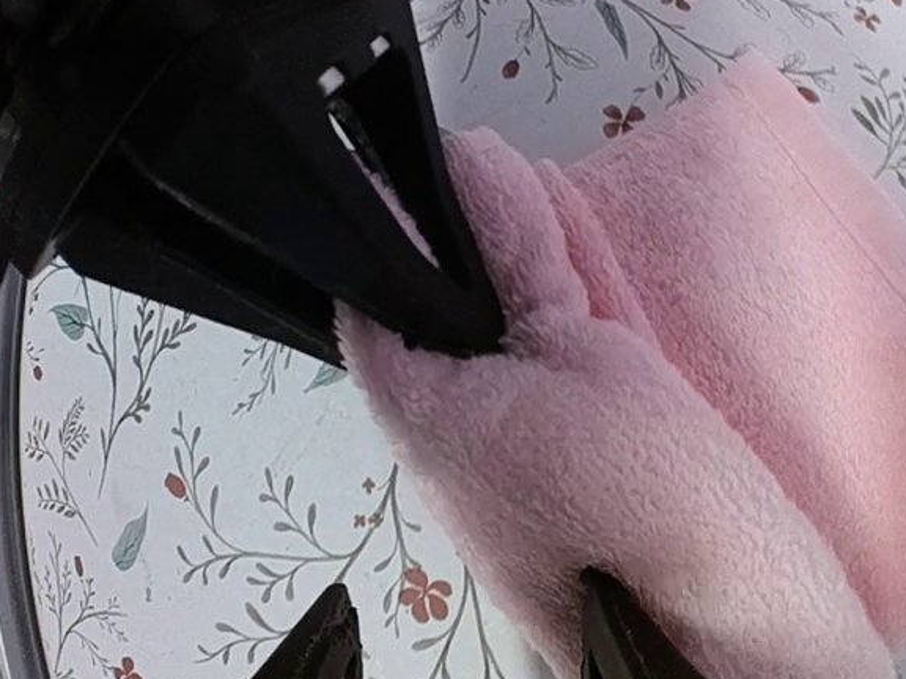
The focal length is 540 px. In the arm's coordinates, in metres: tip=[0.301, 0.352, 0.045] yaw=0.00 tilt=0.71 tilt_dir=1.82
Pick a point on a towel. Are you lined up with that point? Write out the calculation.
Towel: pixel (565, 453)
Going straight down, the gripper lands at: (501, 567)
Gap right in the image ~ 0.019 m
Gap up in the image ~ 0.029 m
Image right, in the arm's axes = (cos(yaw), sin(yaw)) = (cos(0.00), sin(0.00)) = (1.000, 0.000)
Image up, in the arm's axes = (-sin(yaw), cos(yaw)) = (0.000, 1.000)
Move = gap right * image right + gap up * image up = 0.019 * (1.000, 0.000) + 0.029 * (0.000, 1.000) = (0.019, 0.029) m
Target = tip + move = (0.301, 0.352) + (0.019, 0.029) = (0.320, 0.381) m
Length of the move = sqrt(0.019**2 + 0.029**2) = 0.035 m
Lined up (within 0.02 m)? 0.035 >= 0.02, so no
